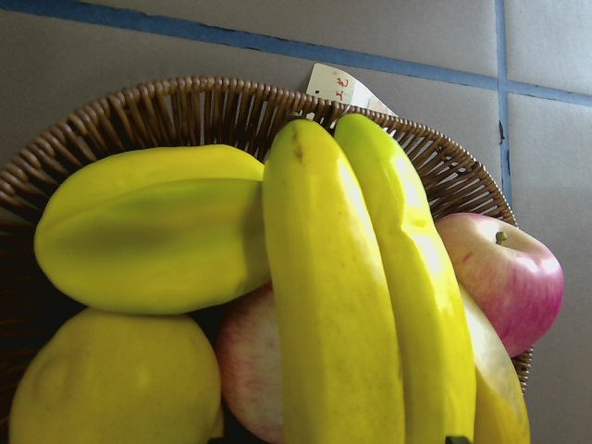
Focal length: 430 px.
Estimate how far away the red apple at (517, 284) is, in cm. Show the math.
Actual size ≈ 7.1 cm
Edges: (468, 213), (548, 328)
Size in pixels = √((548 - 468)² + (328 - 213)²) = 140 px
Depth = focal length · actual size / size in pixels = 430 · 7.1 / 140 = 21.8 cm
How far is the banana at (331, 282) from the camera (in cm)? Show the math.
Actual size ≈ 3.6 cm
Edges: (274, 288), (385, 277)
Size in pixels = √((385 - 274)² + (288 - 277)²) = 112 px
Depth = focal length · actual size / size in pixels = 430 · 3.6 / 112 = 13.8 cm
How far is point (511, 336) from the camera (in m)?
0.210
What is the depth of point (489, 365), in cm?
17.6
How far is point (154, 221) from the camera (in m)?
0.151
